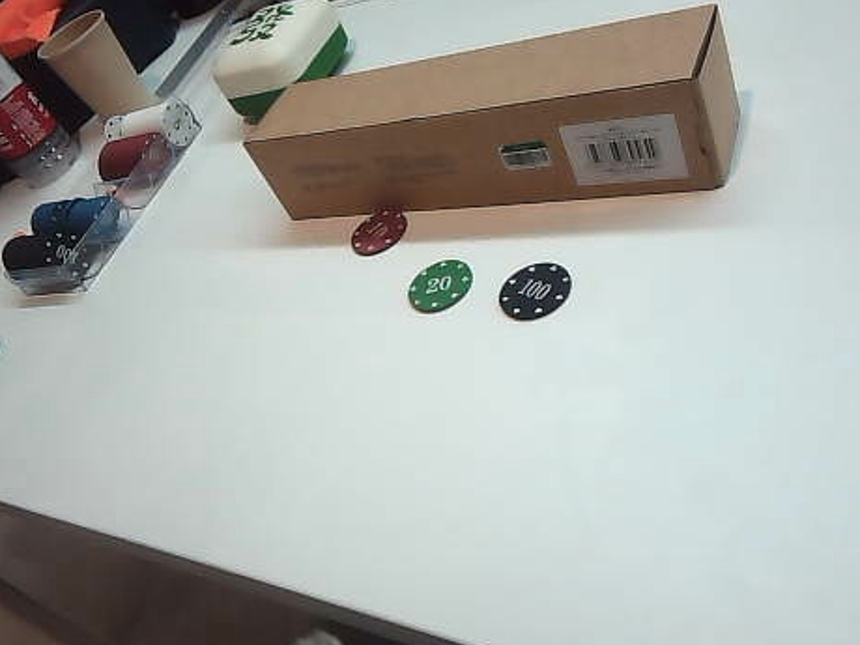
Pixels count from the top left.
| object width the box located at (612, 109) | 88 mm |
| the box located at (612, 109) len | 292 mm |
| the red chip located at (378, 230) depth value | 539 mm |
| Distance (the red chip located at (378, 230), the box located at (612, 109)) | 172 mm |
